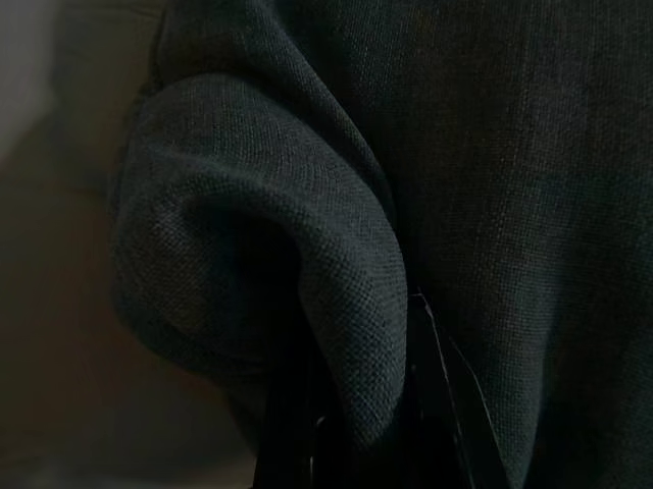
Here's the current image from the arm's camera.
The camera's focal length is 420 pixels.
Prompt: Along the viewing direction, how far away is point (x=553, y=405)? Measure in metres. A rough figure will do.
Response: It's 0.09 metres away.

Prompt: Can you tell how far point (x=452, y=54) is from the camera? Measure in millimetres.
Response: Roughly 92 millimetres from the viewpoint.

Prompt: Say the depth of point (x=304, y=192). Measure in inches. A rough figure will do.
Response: I'd say 3 inches.

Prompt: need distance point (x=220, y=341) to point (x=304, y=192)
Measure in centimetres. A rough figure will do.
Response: 3 centimetres or so.

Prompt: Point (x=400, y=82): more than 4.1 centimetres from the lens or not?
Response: Yes

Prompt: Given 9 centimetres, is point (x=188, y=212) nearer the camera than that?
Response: Yes

